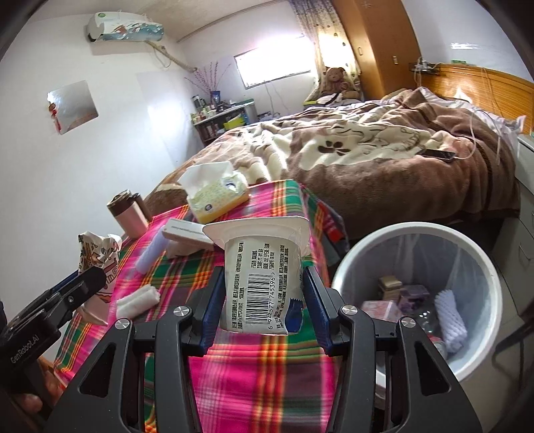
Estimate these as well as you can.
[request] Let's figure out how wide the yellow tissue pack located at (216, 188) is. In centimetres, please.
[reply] ~14.1 centimetres
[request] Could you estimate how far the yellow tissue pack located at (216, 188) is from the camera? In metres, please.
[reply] ~0.445 metres
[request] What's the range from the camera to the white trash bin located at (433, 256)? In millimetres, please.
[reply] ~239 millimetres
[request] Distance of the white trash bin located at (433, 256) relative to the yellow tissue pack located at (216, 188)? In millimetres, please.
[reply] ~445 millimetres
